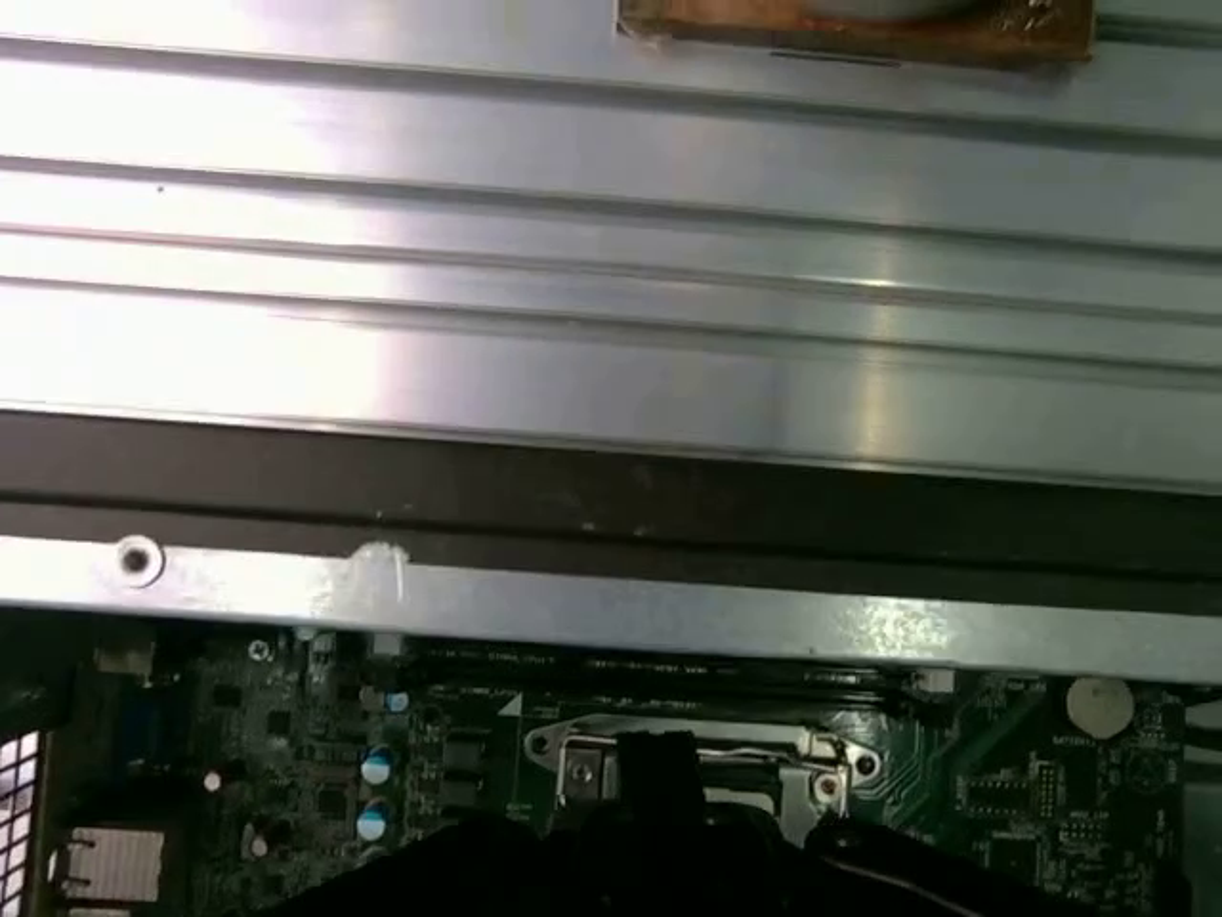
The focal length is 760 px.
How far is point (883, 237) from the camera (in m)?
0.251
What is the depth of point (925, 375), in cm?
24.9
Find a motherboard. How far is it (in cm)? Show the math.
Location: (298, 753)
Opposite edges: (109, 771), (1180, 771)
Apparent size = 1180 - 109 = 1071 px
Actual size ≈ 30.7 cm
Depth = focal length × actual size / apparent size = 760 × 30.7 / 1071 = 21.8 cm
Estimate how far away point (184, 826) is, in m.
0.200
